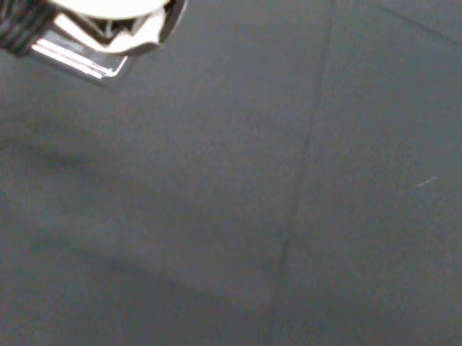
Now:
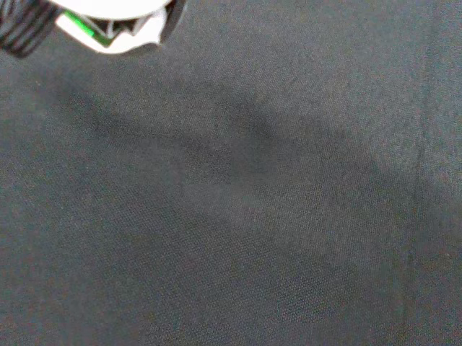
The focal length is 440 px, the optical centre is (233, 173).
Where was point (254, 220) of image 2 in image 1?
[202, 284]
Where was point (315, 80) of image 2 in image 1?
[237, 204]
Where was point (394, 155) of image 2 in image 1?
[275, 247]
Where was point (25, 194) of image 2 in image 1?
[88, 271]
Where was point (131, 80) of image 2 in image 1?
[139, 206]
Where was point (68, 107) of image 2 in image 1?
[107, 222]
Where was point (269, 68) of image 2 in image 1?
[213, 197]
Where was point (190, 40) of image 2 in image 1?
[170, 180]
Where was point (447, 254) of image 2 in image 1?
[297, 301]
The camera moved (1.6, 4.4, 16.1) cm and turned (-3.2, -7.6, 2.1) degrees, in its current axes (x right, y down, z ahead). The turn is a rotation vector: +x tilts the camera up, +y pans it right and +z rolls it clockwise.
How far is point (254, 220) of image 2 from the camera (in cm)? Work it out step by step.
Match in image 1: (202, 284)
Lens distortion: small
Corrected for the turn = (202, 284) rotated by (3.2, 7.6, -2.1) degrees = (264, 258)
Shift in y = 258 - 220 = 38 px
Pixels from centre = 258 - 173 = 85 px
Depth = (focal length * move down - pixels from centre * move ahead) / shift = (440 * 4.4 - 85 * 16.1) / 38 = (1936 - 1368.5) / 38 = 567.5 / 38 = 14.9 cm
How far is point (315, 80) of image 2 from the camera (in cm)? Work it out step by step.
Match in image 1: (237, 204)
Lens distortion: small
Corrected for the turn = (237, 204) rotated by (3.2, 7.6, -2.1) degrees = (296, 178)
Shift in y = 178 - 80 = 98 px
Pixels from centre = 178 - 173 = 5 px
Depth = (focal length * move down - pixels from centre * move ahead) / shift = (440 * 4.4 - 5 * 16.1) / 98 = (1936 - 80.5) / 98 = 1855.5 / 98 = 18.9 cm
